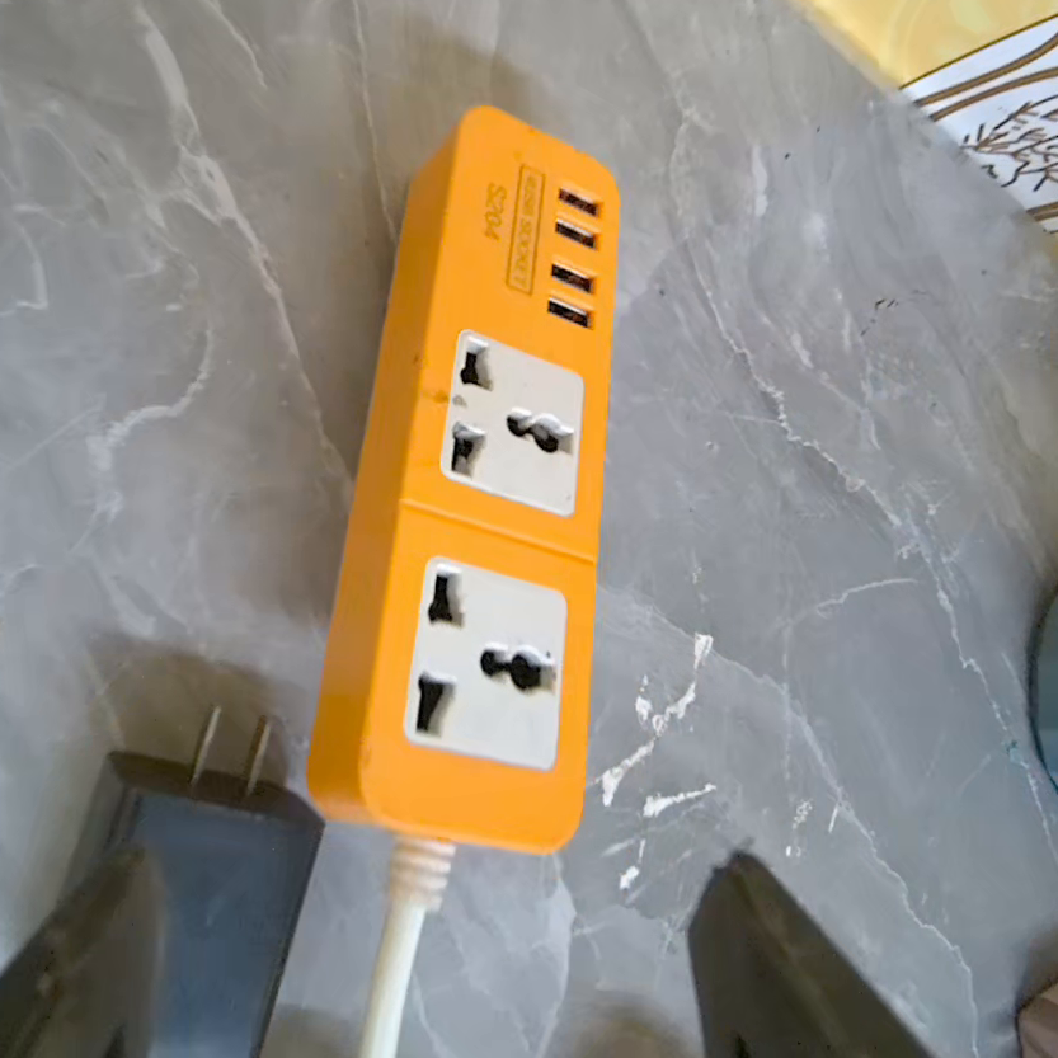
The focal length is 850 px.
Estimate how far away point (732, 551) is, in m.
0.283
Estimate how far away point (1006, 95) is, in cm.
35.4
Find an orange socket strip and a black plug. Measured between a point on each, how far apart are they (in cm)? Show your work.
Orange socket strip: at (448, 749), depth ~ 16.2 cm
Black plug: at (227, 835), depth ~ 17.7 cm
Difference in the image plane ~ 5.1 cm
Depth difference = 17.7 - 16.2 = 1.5 cm
Straight-line distance = sqrt(difference in the image plane**2 + depth difference**2) = sqrt(5.1**2 + 1.5**2) = 5.3 cm
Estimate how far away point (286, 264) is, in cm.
22.0
